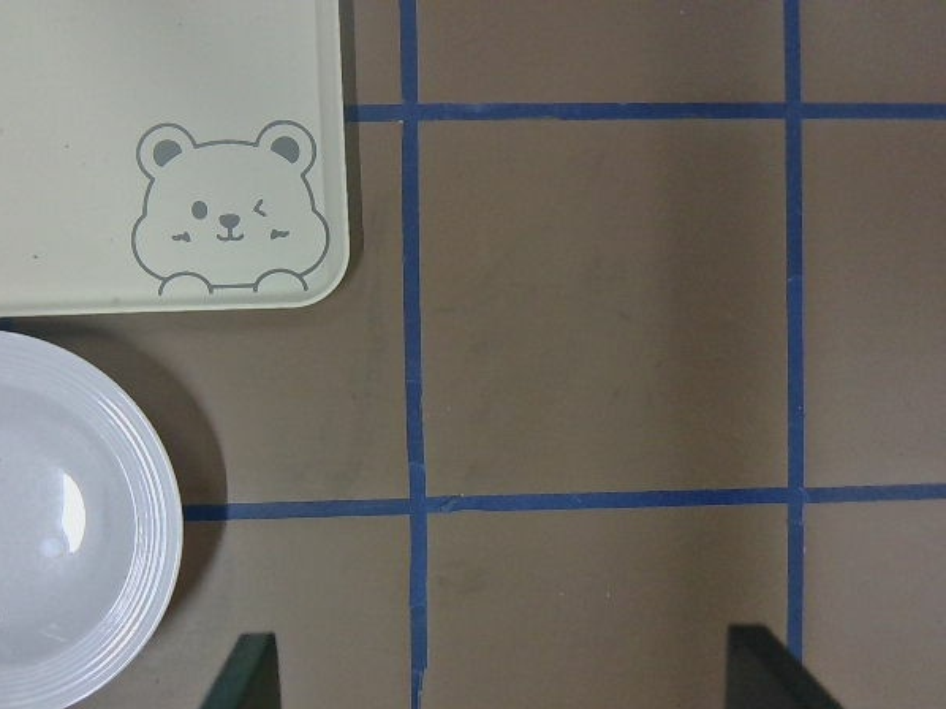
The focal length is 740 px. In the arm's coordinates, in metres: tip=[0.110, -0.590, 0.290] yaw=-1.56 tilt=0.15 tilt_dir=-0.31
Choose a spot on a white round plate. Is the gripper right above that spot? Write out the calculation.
White round plate: pixel (57, 518)
Spot straight below the gripper: (443, 486)
Gap right in the picture: about -0.231 m
Gap up in the picture: about -0.012 m
Picture right, in the arm's axes = (cos(yaw), sin(yaw)) = (cos(-1.56), sin(-1.56)) = (0.011, -1.000)
Picture up, in the arm's axes = (-sin(yaw), cos(yaw)) = (1.000, 0.011)
Move = gap right * picture right + gap up * picture up = -0.231 * (0.011, -1.000) + (-0.012) * (1.000, 0.011) = (-0.015, 0.231) m
New position = tip + move = (0.110, -0.590) + (-0.015, 0.231) = (0.095, -0.359) m
Distance to move = sqrt((-0.015)^2 + 0.231^2) = 0.231 m
Lined up (within 0.02 m)? 0.231 >= 0.02, so no
